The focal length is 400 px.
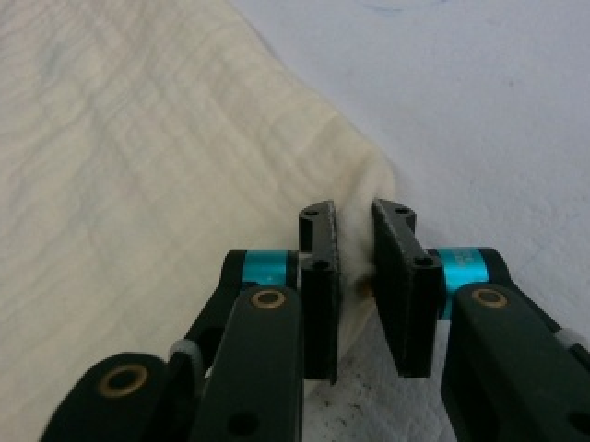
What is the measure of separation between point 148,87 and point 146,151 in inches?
1.15

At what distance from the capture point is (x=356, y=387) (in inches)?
3.99

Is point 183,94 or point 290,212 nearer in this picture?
point 290,212

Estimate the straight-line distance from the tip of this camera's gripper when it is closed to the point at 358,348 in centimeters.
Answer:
2.9

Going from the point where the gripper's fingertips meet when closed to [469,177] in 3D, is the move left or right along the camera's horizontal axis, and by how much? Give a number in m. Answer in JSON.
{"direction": "right", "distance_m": 0.036}

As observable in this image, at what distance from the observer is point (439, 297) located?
2.88 inches

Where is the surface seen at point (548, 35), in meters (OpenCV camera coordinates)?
(0.079, -0.058, 0.121)

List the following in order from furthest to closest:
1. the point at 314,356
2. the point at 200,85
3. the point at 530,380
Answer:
the point at 200,85
the point at 314,356
the point at 530,380

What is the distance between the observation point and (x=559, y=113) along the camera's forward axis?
0.366 ft

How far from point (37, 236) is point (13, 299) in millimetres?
22

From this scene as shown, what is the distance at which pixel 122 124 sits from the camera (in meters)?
0.153

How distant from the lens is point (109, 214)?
0.140 meters

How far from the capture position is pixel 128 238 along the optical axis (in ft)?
0.442

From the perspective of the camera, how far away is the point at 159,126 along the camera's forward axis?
0.487ft

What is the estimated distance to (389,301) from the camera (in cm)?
8.2

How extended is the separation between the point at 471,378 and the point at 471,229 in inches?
2.13

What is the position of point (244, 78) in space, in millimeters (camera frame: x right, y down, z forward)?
(-18, -52, 146)

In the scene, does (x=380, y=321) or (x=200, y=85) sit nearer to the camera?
(x=380, y=321)

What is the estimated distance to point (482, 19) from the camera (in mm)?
129

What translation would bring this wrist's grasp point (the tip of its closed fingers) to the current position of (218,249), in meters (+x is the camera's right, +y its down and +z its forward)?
(-0.037, 0.002, 0.013)

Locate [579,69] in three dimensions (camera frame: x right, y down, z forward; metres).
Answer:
(0.084, -0.045, 0.115)

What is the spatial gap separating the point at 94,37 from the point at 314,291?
164 mm

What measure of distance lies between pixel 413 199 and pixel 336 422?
0.063 meters

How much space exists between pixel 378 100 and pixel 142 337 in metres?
0.104

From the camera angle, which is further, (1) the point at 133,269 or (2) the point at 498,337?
(1) the point at 133,269

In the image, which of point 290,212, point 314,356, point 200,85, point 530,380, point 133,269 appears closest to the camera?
point 530,380

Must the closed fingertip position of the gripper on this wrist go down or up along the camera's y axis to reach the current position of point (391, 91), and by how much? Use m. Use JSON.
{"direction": "up", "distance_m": 0.049}
